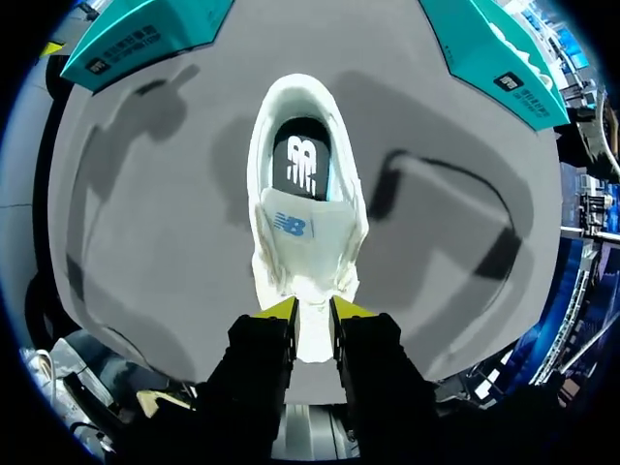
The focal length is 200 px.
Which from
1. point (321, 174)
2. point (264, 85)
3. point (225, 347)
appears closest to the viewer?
point (321, 174)

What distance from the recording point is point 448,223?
0.829 ft

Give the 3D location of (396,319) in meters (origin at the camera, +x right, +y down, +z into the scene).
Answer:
(0.119, 0.139, 0.258)

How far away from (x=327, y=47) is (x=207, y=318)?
0.43 m

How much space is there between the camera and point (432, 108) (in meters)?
0.24

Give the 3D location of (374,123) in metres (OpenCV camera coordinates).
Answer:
(0.077, -0.128, 0.236)

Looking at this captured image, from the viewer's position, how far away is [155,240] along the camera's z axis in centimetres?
22.8

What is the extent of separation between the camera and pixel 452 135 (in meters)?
0.24

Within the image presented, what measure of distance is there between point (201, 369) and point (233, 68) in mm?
481

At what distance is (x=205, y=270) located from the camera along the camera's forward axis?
23.6 centimetres

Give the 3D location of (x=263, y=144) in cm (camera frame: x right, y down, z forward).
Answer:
(-4.1, -6.3, 15.5)

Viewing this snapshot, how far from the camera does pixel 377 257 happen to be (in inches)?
9.79

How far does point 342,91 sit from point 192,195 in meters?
0.24

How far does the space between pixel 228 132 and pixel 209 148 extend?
31mm

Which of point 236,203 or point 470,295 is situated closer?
point 236,203

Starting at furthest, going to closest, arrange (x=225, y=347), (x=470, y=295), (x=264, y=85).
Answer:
(x=470, y=295)
(x=225, y=347)
(x=264, y=85)

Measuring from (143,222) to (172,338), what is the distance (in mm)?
193

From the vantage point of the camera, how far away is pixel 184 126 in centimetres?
21.9

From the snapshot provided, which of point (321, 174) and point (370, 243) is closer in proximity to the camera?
point (321, 174)

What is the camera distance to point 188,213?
229 millimetres

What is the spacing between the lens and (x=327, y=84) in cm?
22.8

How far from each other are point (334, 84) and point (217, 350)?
1.367 feet

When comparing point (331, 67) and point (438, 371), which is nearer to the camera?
point (331, 67)
